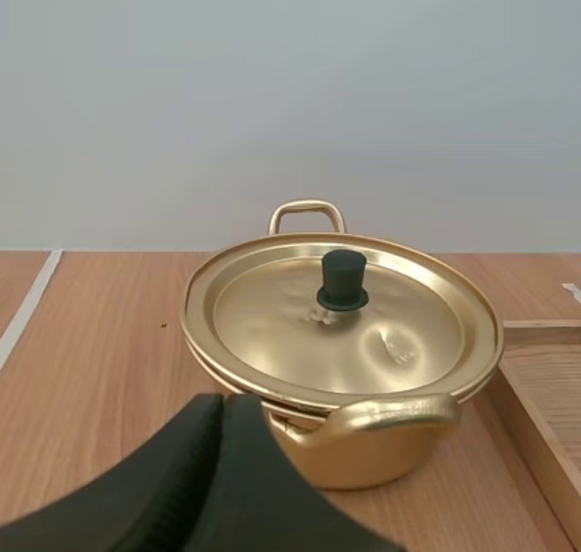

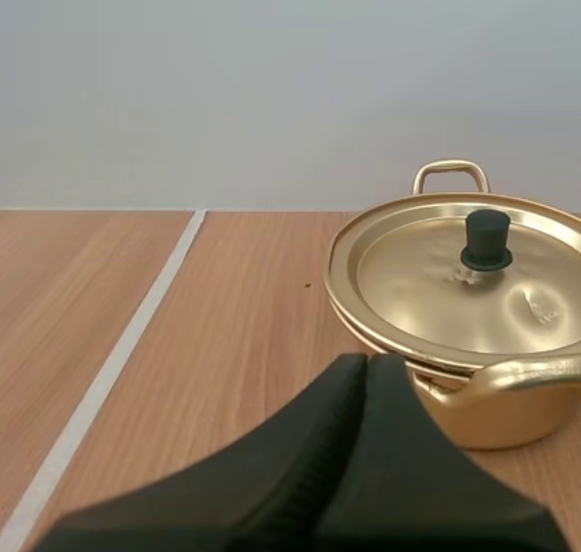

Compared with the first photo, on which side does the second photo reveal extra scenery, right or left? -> Left.
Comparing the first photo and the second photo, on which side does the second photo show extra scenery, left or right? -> Left.
